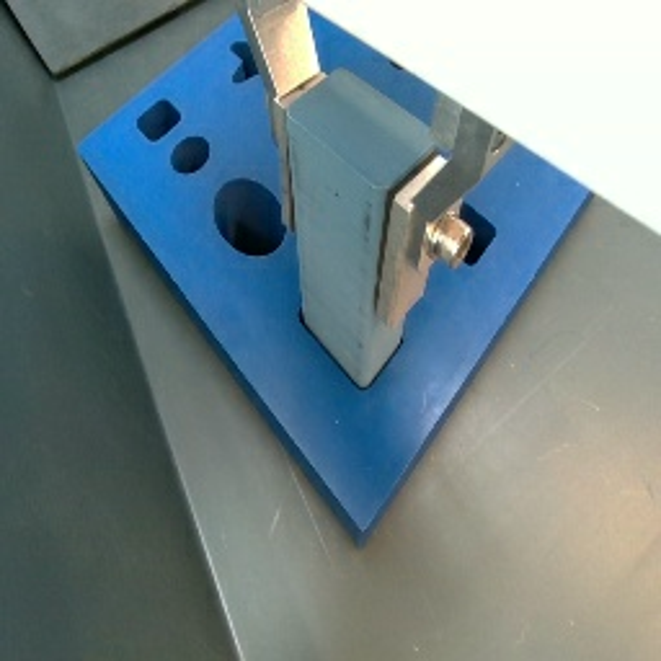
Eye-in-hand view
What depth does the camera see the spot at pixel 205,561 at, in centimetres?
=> 20 centimetres
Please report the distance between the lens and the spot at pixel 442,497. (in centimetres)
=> 20 centimetres
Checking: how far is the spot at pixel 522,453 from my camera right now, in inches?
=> 8 inches
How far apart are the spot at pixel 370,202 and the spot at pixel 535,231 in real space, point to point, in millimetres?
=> 127 millimetres
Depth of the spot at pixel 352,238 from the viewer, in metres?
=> 0.13 metres
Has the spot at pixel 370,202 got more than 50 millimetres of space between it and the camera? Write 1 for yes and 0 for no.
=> 1
